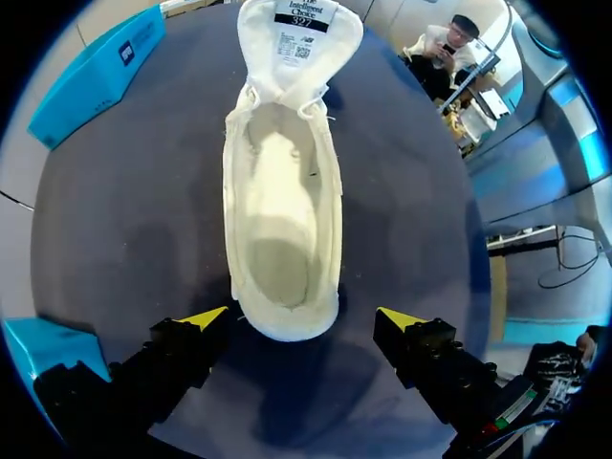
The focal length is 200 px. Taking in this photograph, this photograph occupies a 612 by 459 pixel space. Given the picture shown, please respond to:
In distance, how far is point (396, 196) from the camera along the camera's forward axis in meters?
0.234

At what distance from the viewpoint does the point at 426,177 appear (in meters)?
0.251

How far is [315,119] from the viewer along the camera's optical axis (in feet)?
0.434

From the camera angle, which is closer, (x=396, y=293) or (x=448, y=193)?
(x=396, y=293)

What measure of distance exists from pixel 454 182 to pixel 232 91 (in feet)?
1.246

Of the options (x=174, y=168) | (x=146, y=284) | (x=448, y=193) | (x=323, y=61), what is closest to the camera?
(x=323, y=61)

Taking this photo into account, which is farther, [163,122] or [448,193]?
[448,193]

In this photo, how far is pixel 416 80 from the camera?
314 millimetres

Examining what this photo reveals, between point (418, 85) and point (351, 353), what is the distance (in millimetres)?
525

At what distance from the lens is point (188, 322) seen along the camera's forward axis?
0.070m

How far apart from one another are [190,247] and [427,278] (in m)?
0.283

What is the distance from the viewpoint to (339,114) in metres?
0.246

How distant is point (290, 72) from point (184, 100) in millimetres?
213

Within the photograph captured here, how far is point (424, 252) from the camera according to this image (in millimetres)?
227

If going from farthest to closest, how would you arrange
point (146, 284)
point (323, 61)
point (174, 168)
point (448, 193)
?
1. point (448, 193)
2. point (174, 168)
3. point (146, 284)
4. point (323, 61)

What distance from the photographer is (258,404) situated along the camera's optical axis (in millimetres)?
164

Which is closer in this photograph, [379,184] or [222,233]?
[222,233]

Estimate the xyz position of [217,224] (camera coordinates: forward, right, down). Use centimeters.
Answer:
(19.5, -8.9, -1.0)

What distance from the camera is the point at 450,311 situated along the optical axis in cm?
22.1

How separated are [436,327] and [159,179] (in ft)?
0.932

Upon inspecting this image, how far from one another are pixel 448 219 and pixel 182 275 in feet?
1.155

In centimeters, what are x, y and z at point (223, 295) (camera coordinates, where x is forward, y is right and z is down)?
(18.3, -8.0, 6.0)

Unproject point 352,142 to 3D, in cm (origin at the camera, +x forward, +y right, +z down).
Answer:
(23.8, 6.2, -11.8)
